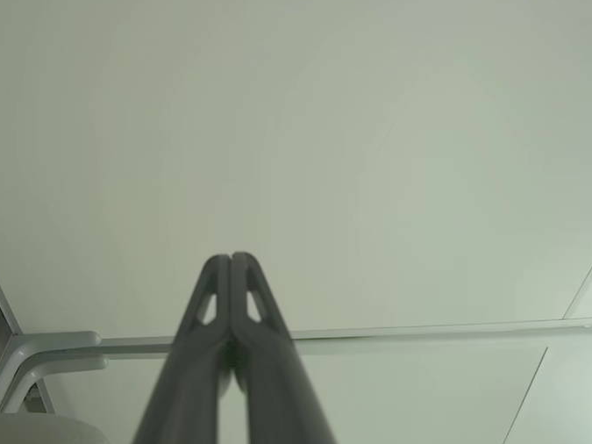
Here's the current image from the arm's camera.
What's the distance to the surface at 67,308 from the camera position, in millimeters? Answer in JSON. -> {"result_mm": 818}
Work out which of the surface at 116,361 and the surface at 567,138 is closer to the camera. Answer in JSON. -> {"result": "surface at 567,138"}
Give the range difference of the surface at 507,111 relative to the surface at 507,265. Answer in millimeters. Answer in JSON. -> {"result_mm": -183}
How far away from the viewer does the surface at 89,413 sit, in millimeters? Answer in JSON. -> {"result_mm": 1011}
